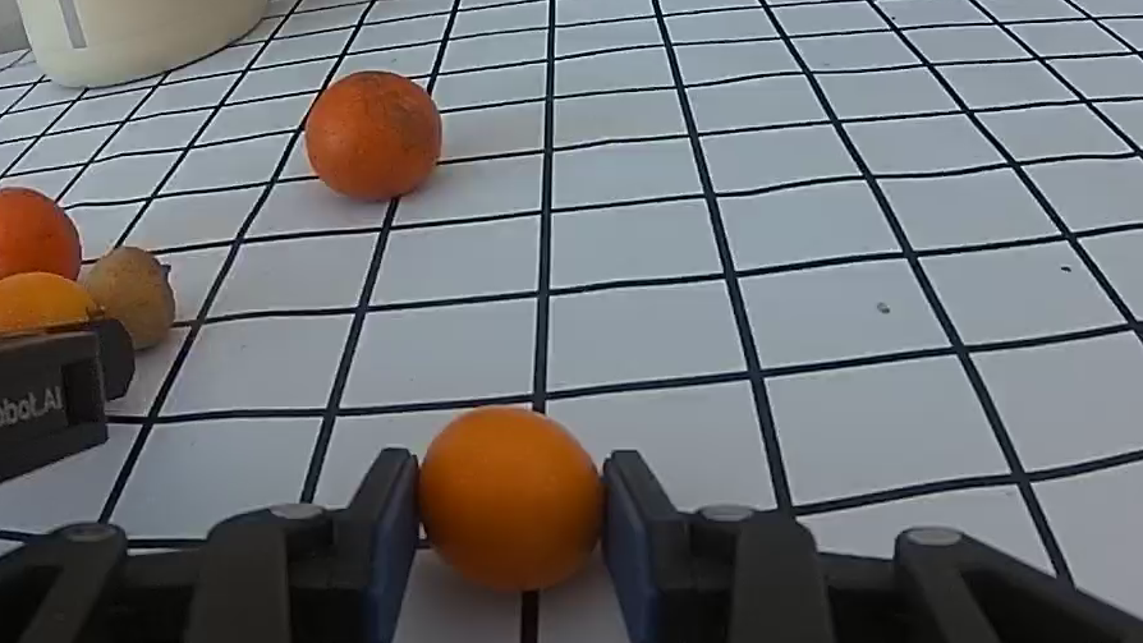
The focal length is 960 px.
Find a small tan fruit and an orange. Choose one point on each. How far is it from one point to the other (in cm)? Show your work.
Small tan fruit: pixel (133, 286), depth ≈ 22.9 cm
Orange: pixel (509, 488), depth ≈ 13.1 cm
Offset in the image plane ≈ 9.9 cm
Depth offset = 22.9 - 13.1 = 9.8 cm
Straight-line distance = sqrt(offset in the image plane^2 + depth offset^2) = sqrt(9.9^2 + 9.8^2) = 13.9 cm
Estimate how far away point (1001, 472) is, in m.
0.161
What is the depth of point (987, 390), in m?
0.180
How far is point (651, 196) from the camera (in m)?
0.269
